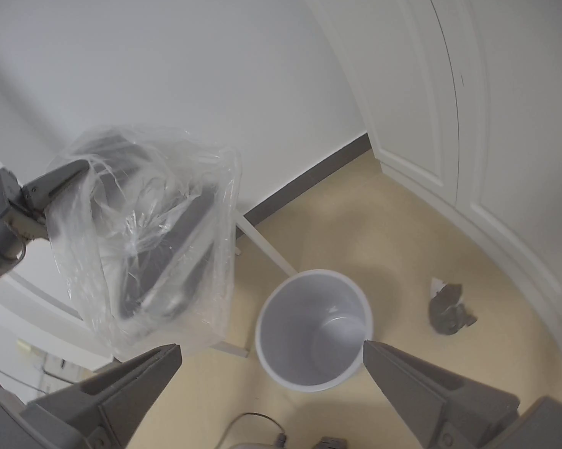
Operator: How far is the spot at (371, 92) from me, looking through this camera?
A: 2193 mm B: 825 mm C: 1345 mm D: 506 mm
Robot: D
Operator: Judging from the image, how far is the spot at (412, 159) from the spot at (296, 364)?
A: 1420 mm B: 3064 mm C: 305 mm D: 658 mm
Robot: D
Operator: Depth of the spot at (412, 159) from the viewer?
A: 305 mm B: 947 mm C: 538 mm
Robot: C
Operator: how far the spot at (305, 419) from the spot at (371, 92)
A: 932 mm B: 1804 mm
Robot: A
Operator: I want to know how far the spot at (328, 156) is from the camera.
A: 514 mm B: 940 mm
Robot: B
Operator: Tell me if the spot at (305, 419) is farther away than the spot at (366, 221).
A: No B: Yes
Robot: A
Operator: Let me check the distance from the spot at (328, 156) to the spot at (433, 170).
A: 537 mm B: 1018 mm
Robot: A
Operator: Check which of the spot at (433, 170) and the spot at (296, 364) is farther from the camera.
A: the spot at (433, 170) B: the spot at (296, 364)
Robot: A
